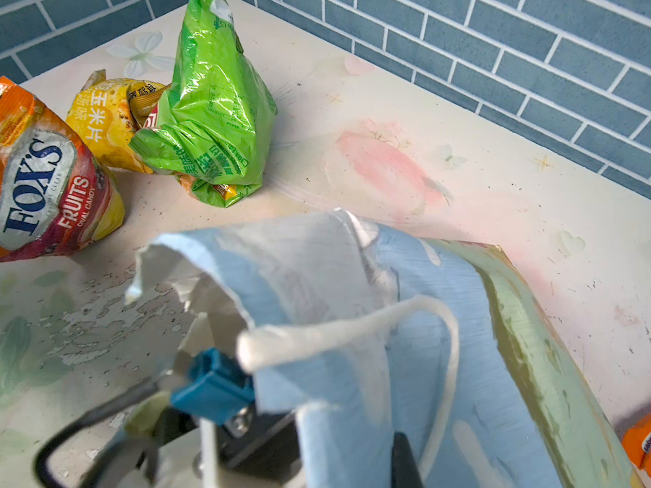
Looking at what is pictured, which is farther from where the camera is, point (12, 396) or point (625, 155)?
point (625, 155)

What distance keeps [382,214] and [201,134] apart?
0.208 metres

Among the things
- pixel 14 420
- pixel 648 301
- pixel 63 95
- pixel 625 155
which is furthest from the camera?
pixel 63 95

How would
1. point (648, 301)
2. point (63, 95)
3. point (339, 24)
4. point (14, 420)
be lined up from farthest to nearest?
point (339, 24), point (63, 95), point (648, 301), point (14, 420)

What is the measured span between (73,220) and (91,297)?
0.227 ft

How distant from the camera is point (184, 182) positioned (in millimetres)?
418

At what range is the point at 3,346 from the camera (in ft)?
1.091

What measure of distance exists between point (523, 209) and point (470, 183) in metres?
0.079

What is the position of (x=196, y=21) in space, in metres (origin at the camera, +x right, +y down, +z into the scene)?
(-0.115, -0.192, 0.340)

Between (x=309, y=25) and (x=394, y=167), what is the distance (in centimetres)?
35.3

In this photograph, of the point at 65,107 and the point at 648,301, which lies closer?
the point at 648,301

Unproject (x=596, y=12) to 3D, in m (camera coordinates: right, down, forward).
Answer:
(0.330, -0.264, 0.365)

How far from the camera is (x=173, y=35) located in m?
0.596

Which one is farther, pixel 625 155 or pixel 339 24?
pixel 339 24

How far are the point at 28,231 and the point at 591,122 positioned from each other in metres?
0.654

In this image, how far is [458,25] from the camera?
0.474 m

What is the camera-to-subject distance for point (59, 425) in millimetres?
298

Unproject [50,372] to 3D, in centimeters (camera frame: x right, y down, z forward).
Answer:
(-22.9, 10.3, 32.0)

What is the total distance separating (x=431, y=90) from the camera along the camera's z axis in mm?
566

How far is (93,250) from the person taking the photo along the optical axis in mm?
380

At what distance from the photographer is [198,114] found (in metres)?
0.344

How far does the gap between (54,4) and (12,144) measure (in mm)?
376

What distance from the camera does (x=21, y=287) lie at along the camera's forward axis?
36.0cm
